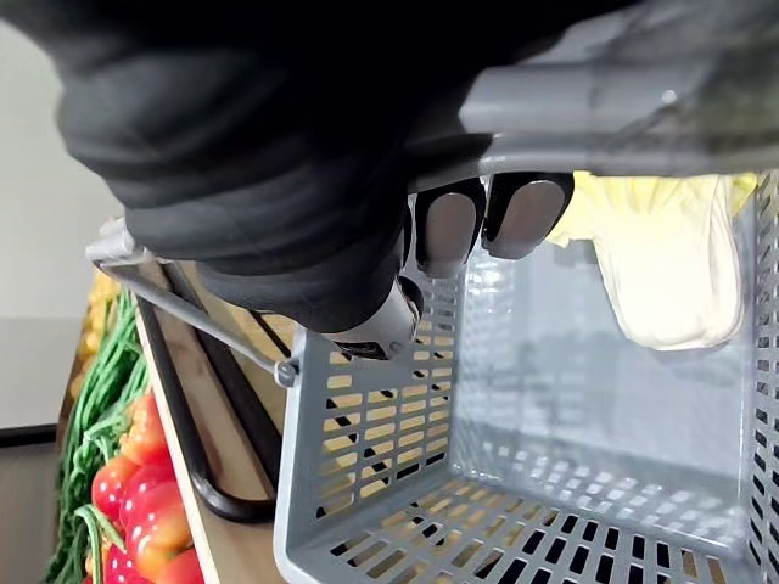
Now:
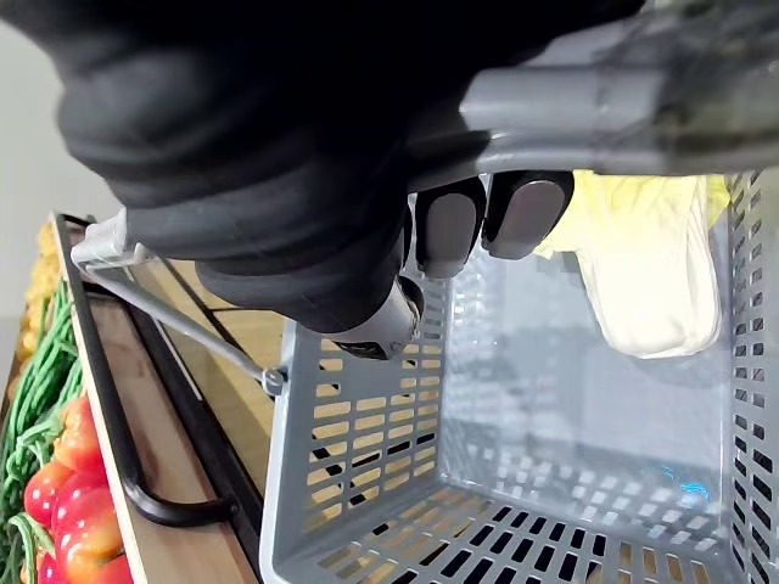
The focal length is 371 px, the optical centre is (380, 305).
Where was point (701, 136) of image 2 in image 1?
on the gripper
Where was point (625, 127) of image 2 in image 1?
on the gripper
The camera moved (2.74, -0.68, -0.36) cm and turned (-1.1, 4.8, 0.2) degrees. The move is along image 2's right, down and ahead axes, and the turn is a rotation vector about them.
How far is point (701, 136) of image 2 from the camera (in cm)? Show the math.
Match in image 1: it moves with the camera, so can't triangulate
Depth by eye ≈ 5.5 cm
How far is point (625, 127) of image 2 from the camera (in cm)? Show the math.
Match in image 1: it moves with the camera, so can't triangulate
Depth by eye ≈ 5.8 cm
